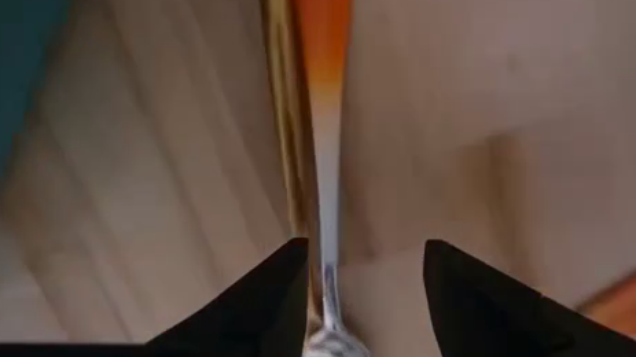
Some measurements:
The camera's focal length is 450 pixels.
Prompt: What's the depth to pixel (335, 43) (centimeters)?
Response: 11.3

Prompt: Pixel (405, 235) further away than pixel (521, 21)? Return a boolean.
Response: true

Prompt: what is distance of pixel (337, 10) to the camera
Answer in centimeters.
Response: 11.1

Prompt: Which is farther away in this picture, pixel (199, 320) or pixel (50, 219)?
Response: pixel (50, 219)

